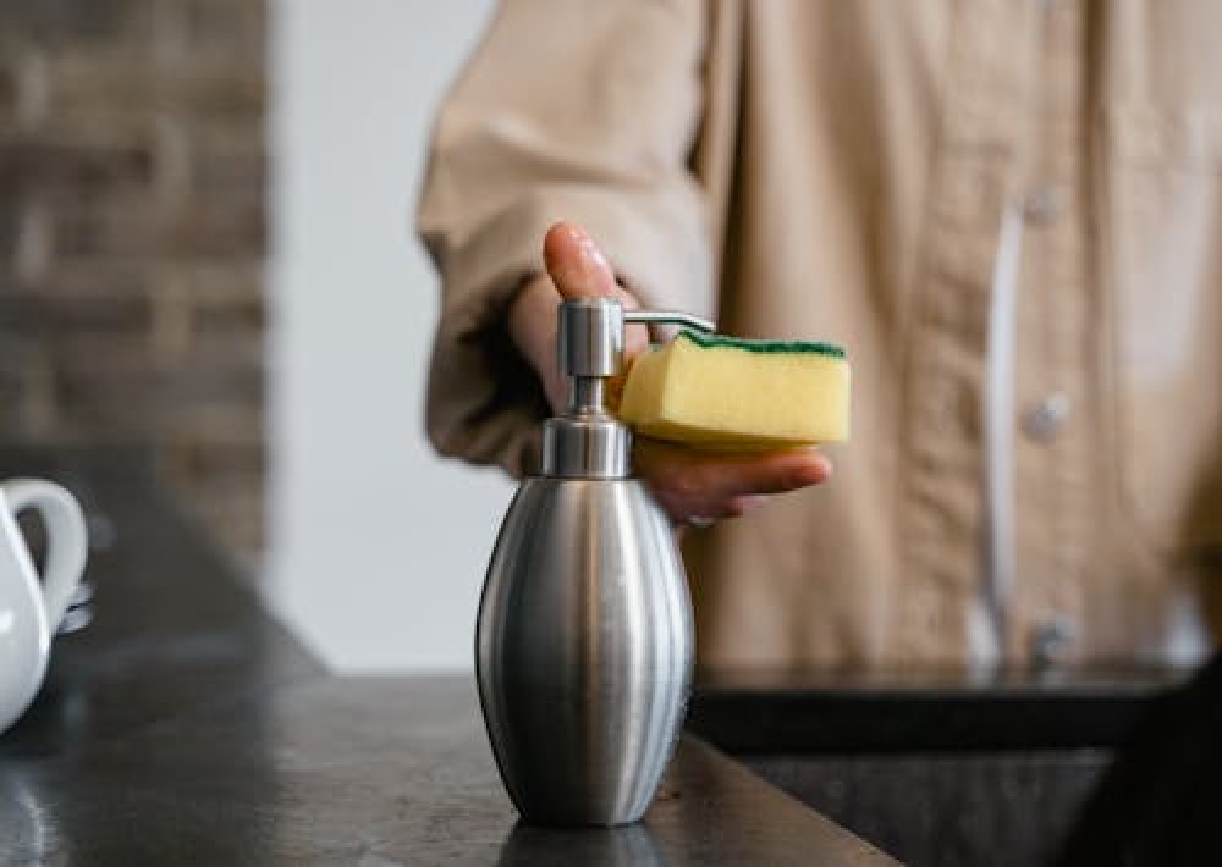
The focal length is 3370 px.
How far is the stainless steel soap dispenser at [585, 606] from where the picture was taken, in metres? about 1.20 metres
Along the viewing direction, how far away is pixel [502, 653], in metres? about 1.21 metres
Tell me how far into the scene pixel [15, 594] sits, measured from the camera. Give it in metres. about 1.35 metres
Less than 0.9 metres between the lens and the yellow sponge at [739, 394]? no
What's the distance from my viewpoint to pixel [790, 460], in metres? about 1.25 metres
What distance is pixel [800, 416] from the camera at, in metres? about 1.22 metres
